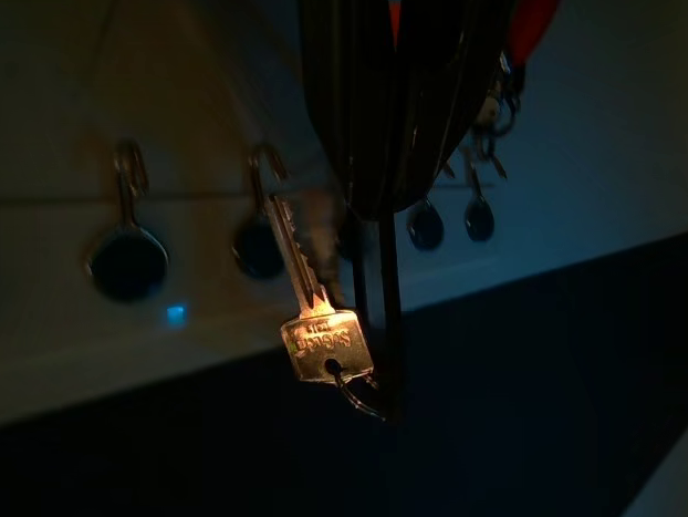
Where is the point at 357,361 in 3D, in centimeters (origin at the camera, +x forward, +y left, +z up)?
(11.4, -0.4, -2.6)

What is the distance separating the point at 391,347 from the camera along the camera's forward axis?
0.099m

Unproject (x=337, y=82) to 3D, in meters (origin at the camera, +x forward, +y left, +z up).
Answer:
(0.072, 0.001, 0.028)

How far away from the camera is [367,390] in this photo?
110 mm

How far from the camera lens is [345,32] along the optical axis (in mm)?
66

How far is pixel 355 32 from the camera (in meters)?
0.066

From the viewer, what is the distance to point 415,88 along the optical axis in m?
0.070

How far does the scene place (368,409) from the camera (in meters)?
0.108

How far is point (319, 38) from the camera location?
69mm

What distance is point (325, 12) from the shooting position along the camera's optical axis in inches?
2.63

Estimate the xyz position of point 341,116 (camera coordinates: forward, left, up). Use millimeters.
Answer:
(76, 0, 24)

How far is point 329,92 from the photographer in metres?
0.074
